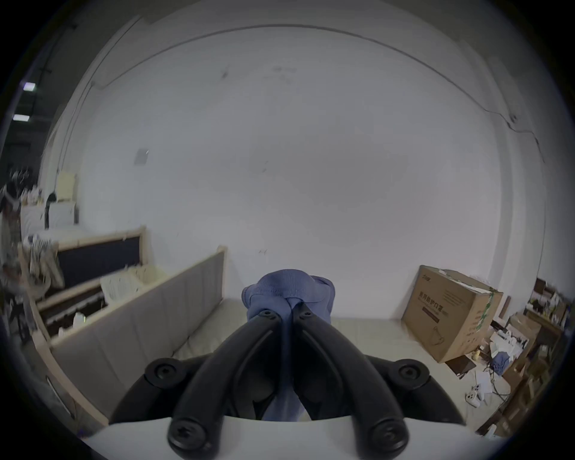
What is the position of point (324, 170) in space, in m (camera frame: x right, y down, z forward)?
(0.239, -0.397, 1.062)

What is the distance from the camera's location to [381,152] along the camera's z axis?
39.77 inches

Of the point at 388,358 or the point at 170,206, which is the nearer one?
the point at 388,358

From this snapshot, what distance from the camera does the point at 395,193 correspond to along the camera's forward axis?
1035 mm

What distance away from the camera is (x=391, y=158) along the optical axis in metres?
1.008

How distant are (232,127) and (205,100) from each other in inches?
16.85

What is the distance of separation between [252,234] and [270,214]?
184 mm

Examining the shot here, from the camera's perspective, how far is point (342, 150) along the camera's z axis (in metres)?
1.034

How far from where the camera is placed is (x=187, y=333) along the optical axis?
0.649 m

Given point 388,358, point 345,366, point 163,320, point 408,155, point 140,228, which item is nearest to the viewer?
point 345,366

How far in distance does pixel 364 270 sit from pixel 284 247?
0.589m

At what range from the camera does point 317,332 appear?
73 millimetres

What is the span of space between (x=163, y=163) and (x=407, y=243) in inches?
80.55

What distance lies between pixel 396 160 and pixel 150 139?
6.854 ft

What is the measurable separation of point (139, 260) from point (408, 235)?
2.228m

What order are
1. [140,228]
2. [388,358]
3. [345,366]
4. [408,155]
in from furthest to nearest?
1. [140,228]
2. [408,155]
3. [388,358]
4. [345,366]

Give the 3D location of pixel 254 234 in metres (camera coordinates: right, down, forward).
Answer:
(-0.229, 0.022, 1.139)

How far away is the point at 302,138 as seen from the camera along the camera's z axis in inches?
41.17

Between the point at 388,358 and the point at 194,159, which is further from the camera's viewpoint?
the point at 194,159

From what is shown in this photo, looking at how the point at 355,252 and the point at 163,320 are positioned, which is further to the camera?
the point at 355,252

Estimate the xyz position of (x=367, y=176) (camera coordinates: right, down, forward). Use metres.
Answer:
(0.544, -0.369, 1.040)

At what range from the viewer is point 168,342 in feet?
1.612

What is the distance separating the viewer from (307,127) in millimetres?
1034
